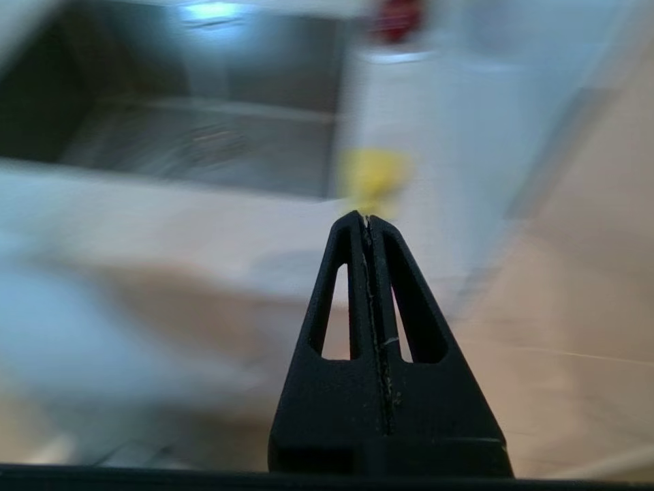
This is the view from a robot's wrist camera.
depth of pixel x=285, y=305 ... 44.6 cm.
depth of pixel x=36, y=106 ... 67.3 cm.
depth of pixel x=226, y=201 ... 48.9 cm.
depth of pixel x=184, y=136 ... 84.0 cm.
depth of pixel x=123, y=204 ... 48.1 cm.
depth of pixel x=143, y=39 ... 76.1 cm.
